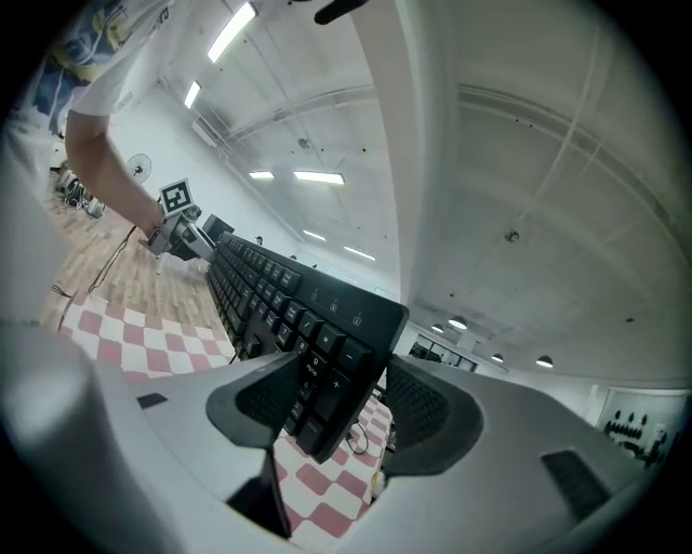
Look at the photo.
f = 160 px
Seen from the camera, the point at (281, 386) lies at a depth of 7 cm.
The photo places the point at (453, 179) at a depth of 201 cm.
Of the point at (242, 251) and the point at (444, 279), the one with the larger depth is the point at (444, 279).
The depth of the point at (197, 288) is 249 cm.
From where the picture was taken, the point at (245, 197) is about 550 cm away.
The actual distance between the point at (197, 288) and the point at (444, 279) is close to 600 cm.
